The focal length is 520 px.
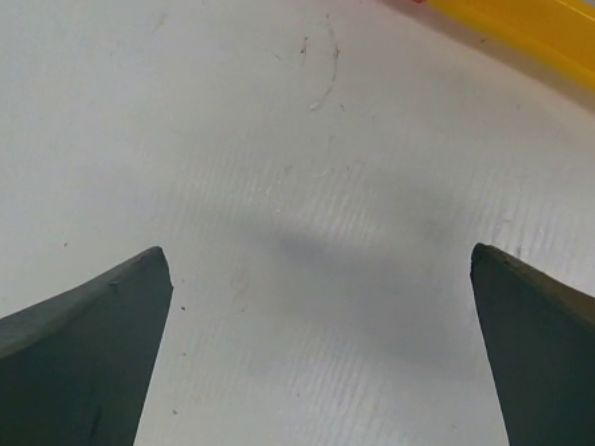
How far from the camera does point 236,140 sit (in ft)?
0.853

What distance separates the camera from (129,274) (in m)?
0.122

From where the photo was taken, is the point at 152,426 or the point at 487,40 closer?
the point at 487,40

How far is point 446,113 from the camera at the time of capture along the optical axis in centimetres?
24.0

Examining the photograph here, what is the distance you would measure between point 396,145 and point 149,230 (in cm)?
13.1

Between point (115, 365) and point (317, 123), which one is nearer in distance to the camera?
point (115, 365)

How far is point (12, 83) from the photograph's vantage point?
0.284m

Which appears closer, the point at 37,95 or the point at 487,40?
the point at 487,40

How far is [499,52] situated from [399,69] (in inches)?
1.86

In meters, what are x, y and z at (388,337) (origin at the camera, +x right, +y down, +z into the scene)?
(0.043, 0.054, 0.246)

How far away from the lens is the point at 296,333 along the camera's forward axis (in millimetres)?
255

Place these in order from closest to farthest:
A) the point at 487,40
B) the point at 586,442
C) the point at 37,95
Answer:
the point at 586,442, the point at 487,40, the point at 37,95

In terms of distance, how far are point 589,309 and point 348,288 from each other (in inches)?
6.27

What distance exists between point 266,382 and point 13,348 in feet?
0.615

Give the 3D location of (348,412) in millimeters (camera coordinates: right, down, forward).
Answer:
(24, 89, 250)

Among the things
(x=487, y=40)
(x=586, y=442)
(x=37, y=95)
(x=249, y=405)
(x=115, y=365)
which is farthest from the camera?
(x=37, y=95)

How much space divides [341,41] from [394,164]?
66mm

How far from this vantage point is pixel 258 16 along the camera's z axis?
25.7 cm

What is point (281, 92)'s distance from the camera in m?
0.255

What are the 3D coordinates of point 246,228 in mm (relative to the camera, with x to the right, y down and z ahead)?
(-25, 2, 259)

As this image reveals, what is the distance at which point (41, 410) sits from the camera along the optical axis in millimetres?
86

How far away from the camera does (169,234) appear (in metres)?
0.267

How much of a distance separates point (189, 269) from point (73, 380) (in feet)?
0.557
